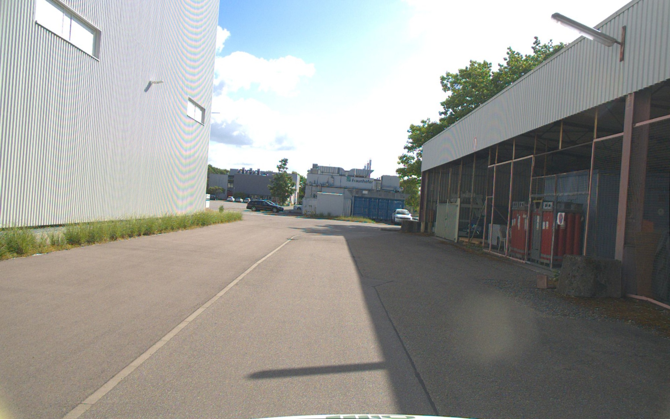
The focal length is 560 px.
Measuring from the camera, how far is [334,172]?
2858 inches

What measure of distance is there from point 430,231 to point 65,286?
2796 centimetres

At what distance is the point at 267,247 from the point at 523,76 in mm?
9906

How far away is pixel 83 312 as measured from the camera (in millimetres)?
7152

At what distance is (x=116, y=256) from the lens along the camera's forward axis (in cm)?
1279

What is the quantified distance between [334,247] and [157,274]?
10965 mm

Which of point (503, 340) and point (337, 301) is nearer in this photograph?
point (503, 340)

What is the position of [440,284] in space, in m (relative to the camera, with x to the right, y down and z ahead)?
(2.08, 1.56, 11.74)

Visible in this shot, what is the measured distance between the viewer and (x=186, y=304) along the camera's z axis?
8.22 m

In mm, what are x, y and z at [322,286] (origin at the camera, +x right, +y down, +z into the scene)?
(-335, 1455, 10747)

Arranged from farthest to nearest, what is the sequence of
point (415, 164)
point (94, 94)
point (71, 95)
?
point (415, 164)
point (94, 94)
point (71, 95)

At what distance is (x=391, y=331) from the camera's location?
705cm

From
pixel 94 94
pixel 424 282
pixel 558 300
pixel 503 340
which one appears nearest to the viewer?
pixel 503 340

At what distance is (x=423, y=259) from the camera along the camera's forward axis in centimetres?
1749

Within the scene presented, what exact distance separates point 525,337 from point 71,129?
16.0m

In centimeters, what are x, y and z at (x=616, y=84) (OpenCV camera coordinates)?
(577, -242, 1177)

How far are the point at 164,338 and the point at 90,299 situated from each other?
222 cm

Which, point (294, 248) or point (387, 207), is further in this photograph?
point (387, 207)

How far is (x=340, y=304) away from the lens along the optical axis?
29.0 ft

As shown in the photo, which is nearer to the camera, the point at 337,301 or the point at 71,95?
the point at 337,301

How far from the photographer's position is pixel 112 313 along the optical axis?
287 inches

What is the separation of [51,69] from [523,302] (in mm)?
14536

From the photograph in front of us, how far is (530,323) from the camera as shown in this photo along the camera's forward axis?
26.4 ft
